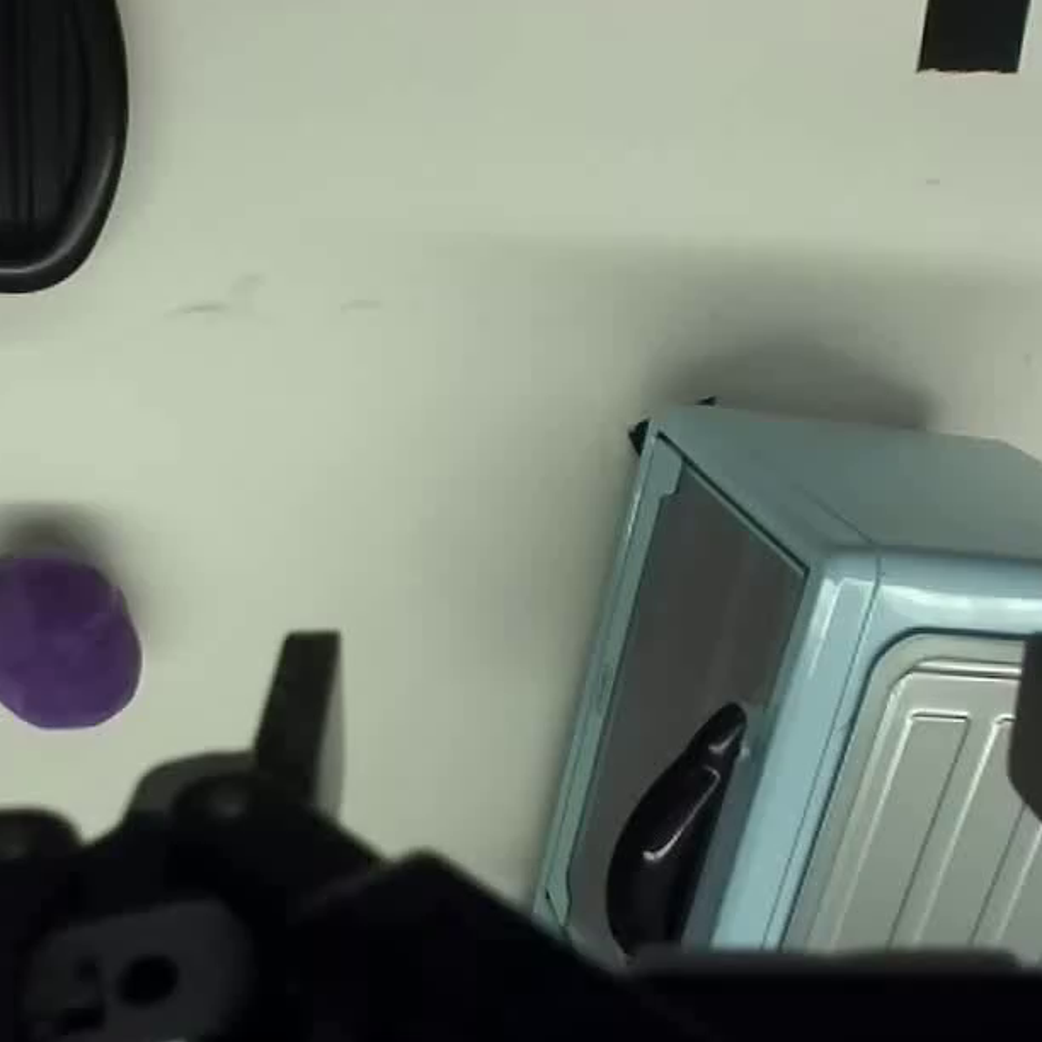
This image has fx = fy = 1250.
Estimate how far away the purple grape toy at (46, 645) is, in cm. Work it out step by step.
Physical size ≈ 7.3 cm
Endpoints: (46, 555), (46, 727)
Apparent size = 727 - 555 = 172 px
Depth = focal length · physical size / apparent size = 1250 · 7.3 / 172 = 53.1 cm
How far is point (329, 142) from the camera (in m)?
0.520
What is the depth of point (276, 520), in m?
0.580
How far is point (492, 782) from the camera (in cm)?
66.0
